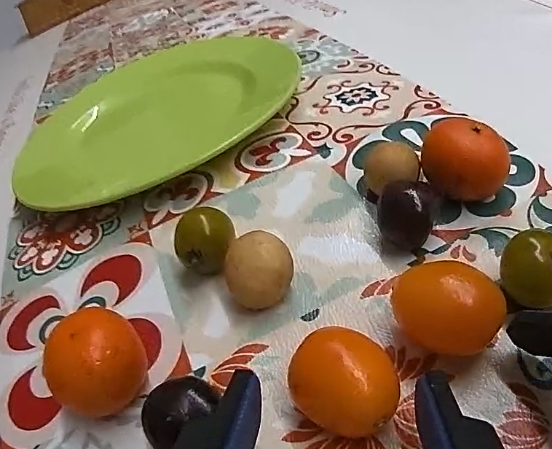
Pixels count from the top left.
The camera sees the point at (44, 117) at a depth of 408 mm.
The camera sees the point at (47, 366) at a depth of 138 mm.
The camera sees the point at (462, 243) at a depth of 175 mm.
